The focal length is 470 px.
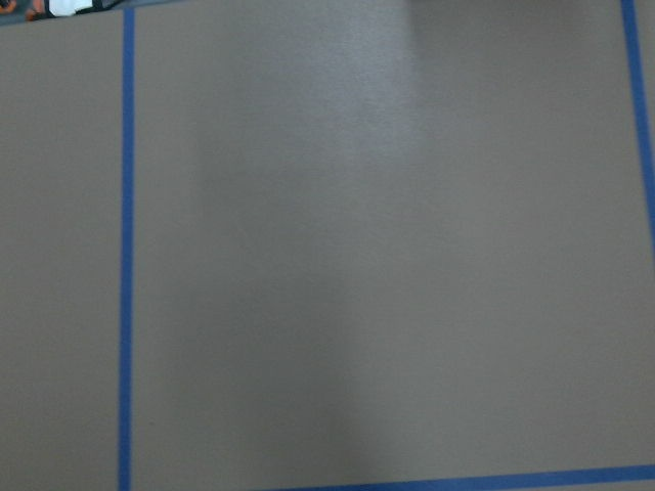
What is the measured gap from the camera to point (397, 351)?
0.35 m

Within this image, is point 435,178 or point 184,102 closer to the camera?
point 435,178

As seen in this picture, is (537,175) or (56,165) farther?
(56,165)

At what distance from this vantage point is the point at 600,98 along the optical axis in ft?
1.19

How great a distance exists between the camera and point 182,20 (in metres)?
0.40

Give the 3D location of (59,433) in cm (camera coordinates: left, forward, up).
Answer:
(20.4, 35.9, -14.5)

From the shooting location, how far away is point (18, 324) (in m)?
0.37

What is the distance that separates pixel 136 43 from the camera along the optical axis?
15.78 inches

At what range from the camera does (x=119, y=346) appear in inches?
14.39

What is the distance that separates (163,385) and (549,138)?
1.149 feet

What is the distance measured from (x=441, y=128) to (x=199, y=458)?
0.31m

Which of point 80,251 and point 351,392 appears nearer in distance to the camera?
point 351,392

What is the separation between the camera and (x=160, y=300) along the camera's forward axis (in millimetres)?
368

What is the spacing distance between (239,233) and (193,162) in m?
0.07

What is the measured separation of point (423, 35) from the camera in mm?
382

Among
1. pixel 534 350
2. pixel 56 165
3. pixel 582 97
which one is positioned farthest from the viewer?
pixel 56 165

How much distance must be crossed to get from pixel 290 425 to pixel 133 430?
119 millimetres

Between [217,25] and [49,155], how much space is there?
0.584 ft

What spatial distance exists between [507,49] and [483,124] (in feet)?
0.21

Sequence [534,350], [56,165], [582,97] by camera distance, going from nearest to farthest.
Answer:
[534,350] < [582,97] < [56,165]

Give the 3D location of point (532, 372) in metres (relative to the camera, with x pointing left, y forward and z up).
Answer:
(-0.148, 0.340, -0.093)

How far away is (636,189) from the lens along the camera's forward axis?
1.156 feet

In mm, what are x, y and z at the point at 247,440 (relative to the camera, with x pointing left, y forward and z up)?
(60, 349, -145)
